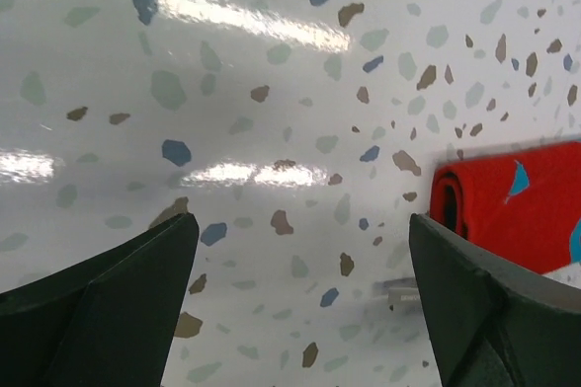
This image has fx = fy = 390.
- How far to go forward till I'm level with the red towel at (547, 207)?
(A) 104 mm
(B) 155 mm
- (A) 104 mm
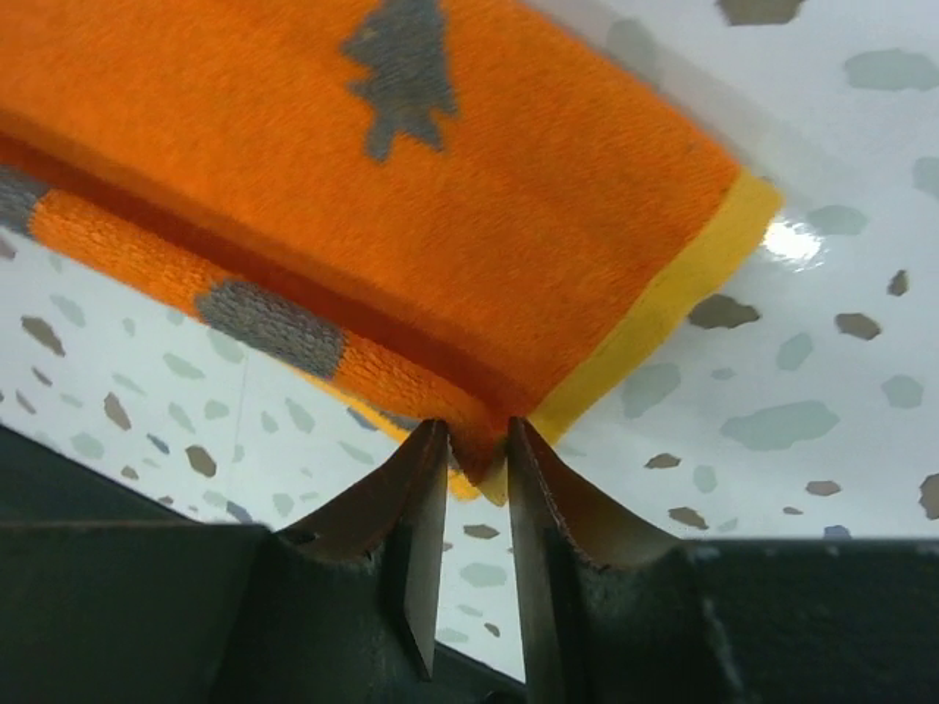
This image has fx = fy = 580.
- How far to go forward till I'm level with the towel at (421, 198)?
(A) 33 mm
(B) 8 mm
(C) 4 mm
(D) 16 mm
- (A) 33 mm
